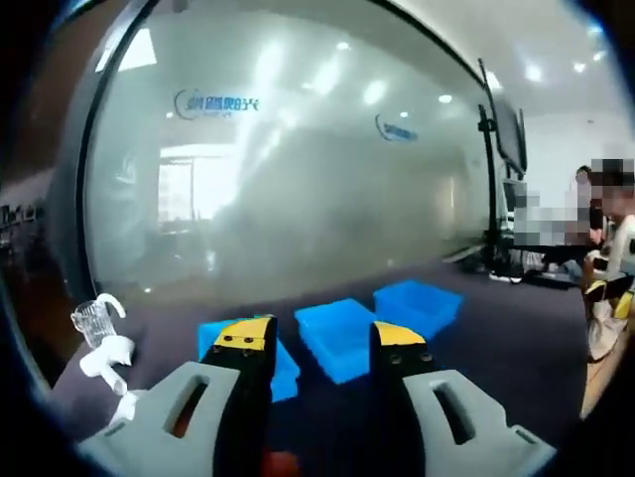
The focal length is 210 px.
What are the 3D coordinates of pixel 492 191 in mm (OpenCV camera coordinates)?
(756, -173, 706)

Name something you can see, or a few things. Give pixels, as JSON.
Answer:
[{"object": "dark table", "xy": [496, 348]}]

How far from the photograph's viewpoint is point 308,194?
0.572 m

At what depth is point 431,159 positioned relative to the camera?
828 mm

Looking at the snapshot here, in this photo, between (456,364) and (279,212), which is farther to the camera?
(279,212)

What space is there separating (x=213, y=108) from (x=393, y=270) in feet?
2.562

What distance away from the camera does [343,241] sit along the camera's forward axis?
643 mm

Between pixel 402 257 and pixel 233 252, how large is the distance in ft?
2.001

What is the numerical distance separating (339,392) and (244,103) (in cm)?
63.9

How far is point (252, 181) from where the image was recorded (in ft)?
1.632

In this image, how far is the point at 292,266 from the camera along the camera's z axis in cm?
57.3

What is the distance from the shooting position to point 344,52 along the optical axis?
1.876 ft

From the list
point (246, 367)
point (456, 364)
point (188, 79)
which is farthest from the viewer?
point (188, 79)

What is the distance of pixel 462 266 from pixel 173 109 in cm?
106.1

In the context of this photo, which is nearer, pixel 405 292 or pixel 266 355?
pixel 266 355

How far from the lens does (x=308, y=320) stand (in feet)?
1.173

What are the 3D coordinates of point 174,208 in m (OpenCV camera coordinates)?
(-0.360, -0.052, 0.411)

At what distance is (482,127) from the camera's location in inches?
26.35
